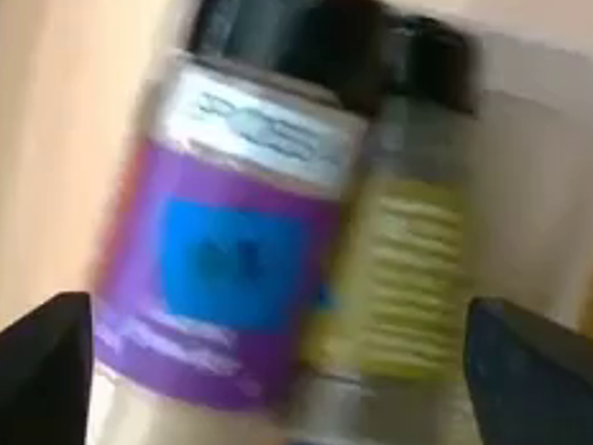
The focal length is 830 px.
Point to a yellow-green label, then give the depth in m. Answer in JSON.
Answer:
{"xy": [394, 310], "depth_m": 0.197}

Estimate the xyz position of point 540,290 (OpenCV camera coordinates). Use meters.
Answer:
(0.075, 0.021, 0.271)

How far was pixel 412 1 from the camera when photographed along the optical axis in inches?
11.03

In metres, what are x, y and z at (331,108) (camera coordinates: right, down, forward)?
(0.007, -0.024, 0.174)

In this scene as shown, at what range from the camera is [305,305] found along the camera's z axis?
186mm

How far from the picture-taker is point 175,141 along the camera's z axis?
6.82 inches

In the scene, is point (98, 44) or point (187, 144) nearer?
point (187, 144)

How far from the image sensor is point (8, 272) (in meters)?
0.332

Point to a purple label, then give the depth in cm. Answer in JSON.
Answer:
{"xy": [215, 262], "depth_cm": 17.4}

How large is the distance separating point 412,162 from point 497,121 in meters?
0.081

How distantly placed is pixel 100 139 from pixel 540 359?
0.828ft

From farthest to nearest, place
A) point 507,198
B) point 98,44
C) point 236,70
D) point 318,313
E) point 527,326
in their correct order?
point 98,44, point 507,198, point 318,313, point 236,70, point 527,326

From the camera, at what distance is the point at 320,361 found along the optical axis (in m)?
0.197

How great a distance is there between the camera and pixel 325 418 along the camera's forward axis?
0.196 m

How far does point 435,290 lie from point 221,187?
0.200 feet

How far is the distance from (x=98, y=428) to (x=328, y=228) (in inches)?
2.59

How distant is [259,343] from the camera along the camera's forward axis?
0.180 metres

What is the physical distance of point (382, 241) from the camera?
0.653 feet

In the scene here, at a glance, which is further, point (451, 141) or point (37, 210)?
point (37, 210)
